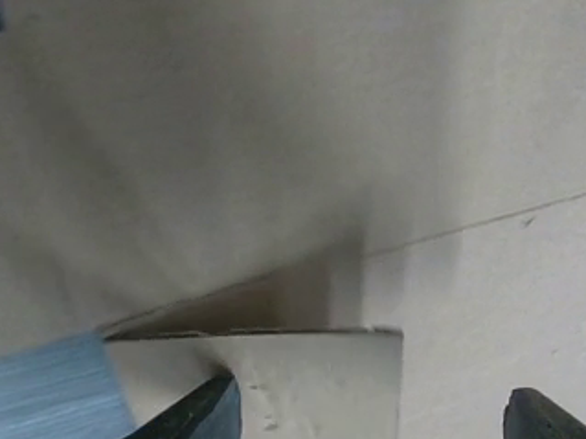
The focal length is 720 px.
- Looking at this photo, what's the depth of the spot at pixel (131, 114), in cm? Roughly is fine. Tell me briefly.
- The camera sees the spot at pixel (131, 114) at a depth of 11 cm.
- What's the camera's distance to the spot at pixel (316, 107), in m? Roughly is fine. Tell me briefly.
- The z-distance from the camera to the spot at pixel (316, 107) is 0.11 m.
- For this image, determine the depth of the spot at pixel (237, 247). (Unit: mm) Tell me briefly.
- The spot at pixel (237, 247) appears at a camera distance of 130 mm.
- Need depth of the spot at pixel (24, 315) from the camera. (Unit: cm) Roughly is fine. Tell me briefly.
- The distance between the lens and the spot at pixel (24, 315) is 12 cm.
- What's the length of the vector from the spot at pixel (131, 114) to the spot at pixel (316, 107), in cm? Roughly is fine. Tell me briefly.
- The distance from the spot at pixel (131, 114) to the spot at pixel (316, 107) is 3 cm.
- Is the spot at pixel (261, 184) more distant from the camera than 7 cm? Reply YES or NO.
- YES
